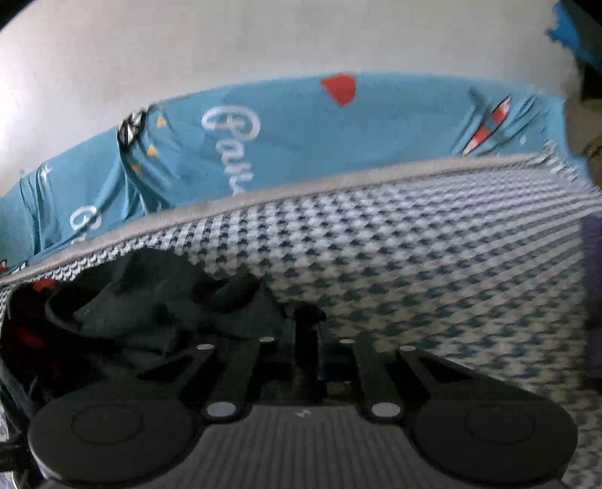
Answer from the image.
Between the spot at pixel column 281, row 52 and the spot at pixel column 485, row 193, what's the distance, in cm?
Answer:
I get 41.6 centimetres.
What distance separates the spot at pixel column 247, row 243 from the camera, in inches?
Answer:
Estimated at 12.7 inches.
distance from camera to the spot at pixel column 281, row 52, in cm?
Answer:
That's 39.9 centimetres.
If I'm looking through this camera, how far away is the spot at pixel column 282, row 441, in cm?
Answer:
It's about 4.7 centimetres away.
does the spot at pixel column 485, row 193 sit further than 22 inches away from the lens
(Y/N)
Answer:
N
